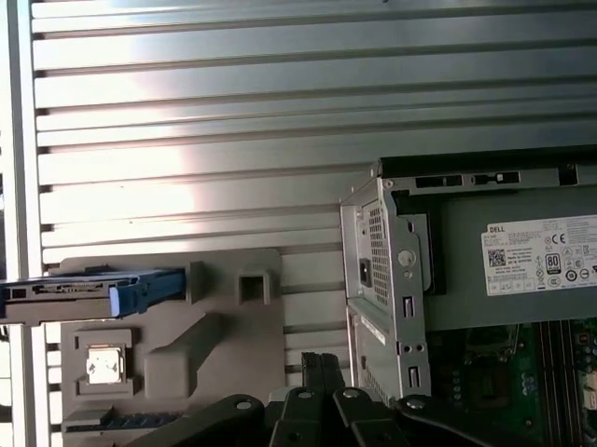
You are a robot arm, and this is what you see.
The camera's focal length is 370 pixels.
(1) Roughly how far is the spot at pixel (x=509, y=372) from the disk @ (x=70, y=299) in the actual scene? Give it in cm. Number only.
Solution: 38.0
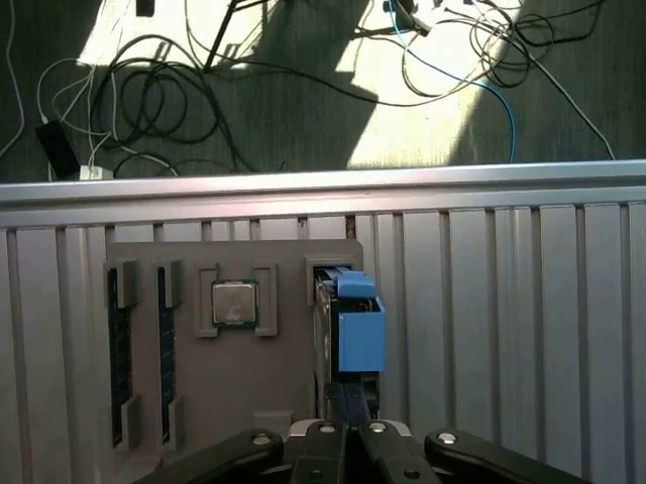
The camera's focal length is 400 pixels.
(2) Roughly how far is the square processor @ (x=234, y=304) from the grey fixture @ (x=288, y=374) in the actual scene? Give it in cm. Number only.
Solution: 7.4
